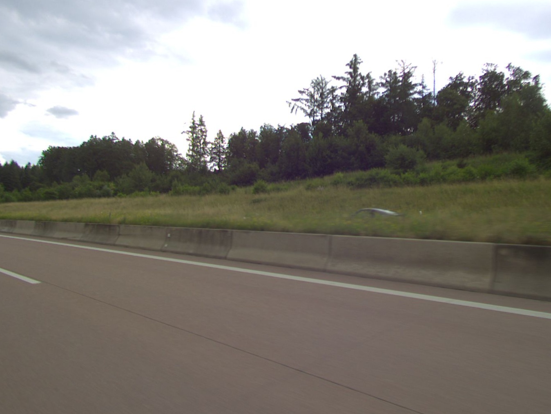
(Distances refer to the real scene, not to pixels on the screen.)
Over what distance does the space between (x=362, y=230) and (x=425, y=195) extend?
99.1 ft

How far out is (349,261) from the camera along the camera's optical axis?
8.76 metres

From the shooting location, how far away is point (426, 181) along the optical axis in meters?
40.3

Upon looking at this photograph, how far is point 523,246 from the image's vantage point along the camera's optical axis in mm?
6435

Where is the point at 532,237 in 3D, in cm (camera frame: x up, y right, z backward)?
(-50, 423, -652)

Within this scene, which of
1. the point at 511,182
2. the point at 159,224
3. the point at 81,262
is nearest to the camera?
the point at 81,262

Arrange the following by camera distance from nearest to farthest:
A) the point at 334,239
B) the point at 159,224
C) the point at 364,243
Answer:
the point at 364,243 < the point at 334,239 < the point at 159,224

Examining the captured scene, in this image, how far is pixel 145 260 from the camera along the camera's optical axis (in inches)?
472

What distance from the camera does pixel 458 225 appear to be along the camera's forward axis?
26.3 feet

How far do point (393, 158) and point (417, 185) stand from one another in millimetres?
10934

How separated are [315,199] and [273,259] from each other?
1382 inches

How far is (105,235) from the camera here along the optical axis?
683 inches

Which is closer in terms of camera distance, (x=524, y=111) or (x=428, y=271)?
(x=428, y=271)

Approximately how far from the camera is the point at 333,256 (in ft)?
29.8

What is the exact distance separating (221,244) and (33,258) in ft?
20.0

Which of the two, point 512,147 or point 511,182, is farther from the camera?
point 512,147

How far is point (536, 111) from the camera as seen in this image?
49478 millimetres

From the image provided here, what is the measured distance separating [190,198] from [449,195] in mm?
41883

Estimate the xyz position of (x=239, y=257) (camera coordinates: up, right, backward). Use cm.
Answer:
(-133, -98, -1113)

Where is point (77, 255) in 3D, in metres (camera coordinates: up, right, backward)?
(-1.54, -6.42, -13.62)

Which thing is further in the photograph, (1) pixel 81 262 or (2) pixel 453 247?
(1) pixel 81 262

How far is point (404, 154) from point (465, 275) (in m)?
47.5

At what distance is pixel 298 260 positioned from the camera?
31.6 feet
